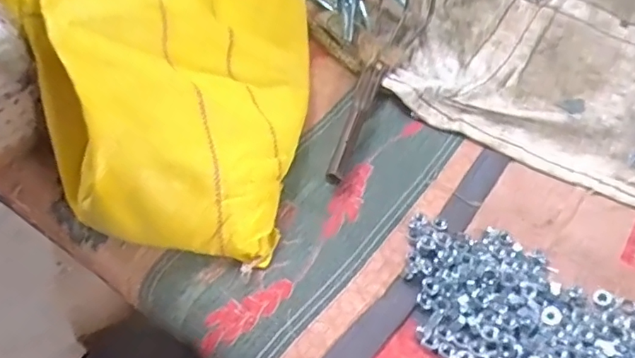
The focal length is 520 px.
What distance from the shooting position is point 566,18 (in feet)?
2.137

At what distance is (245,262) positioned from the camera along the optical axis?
0.436 metres

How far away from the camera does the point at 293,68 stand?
56.4 cm

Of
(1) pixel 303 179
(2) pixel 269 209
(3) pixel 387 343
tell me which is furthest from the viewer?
(1) pixel 303 179

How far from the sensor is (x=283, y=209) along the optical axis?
19.18 inches

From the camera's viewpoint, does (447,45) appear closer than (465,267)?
No

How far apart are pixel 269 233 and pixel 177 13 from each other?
0.731 feet

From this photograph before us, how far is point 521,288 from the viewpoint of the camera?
0.425 metres

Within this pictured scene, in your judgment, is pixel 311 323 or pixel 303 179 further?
pixel 303 179

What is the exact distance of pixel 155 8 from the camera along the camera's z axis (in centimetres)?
46.9

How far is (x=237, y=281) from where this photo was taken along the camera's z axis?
43.1 cm

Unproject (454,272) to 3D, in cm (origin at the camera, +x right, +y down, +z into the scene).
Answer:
(11.5, 7.8, 44.1)

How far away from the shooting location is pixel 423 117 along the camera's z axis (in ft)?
1.830

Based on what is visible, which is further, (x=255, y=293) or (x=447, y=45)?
(x=447, y=45)

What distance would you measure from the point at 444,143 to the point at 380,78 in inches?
4.13

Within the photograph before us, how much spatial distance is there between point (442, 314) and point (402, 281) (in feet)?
0.138

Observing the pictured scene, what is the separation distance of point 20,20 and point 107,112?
142 mm

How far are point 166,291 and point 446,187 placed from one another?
0.274 metres

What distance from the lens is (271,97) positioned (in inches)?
20.19

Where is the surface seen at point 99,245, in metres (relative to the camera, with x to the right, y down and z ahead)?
(-0.197, 0.060, 0.471)

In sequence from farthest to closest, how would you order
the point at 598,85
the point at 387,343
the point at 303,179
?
the point at 598,85 → the point at 303,179 → the point at 387,343

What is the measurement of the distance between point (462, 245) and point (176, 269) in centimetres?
24.8

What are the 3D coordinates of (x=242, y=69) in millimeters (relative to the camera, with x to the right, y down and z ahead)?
(-74, -109, 520)
